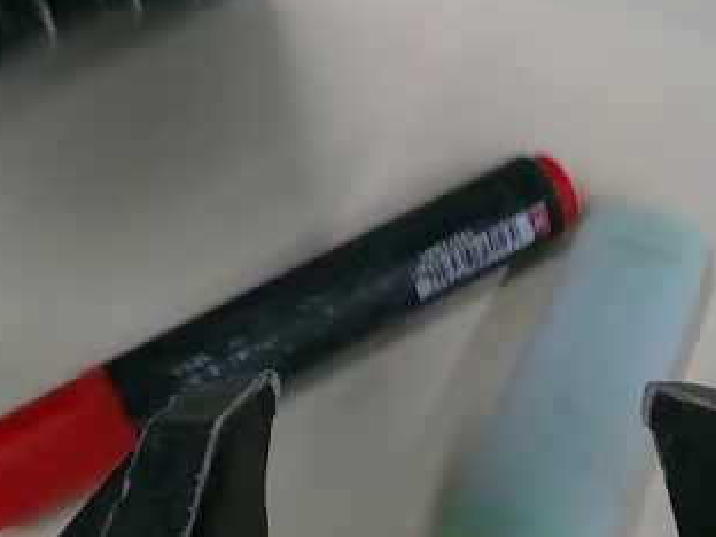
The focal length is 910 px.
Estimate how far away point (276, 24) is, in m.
0.230
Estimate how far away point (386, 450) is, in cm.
17.0
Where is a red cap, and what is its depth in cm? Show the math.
Pixel: (56, 444)
Opposite edges: (7, 414), (53, 504)
Size in pixels = √((53 - 7)² + (504 - 414)²) = 101 px
Real size ≈ 1.8 cm
Depth = focal length · real size / size in pixels = 910 · 1.8 / 101 = 16.2 cm
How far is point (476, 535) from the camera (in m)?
0.156
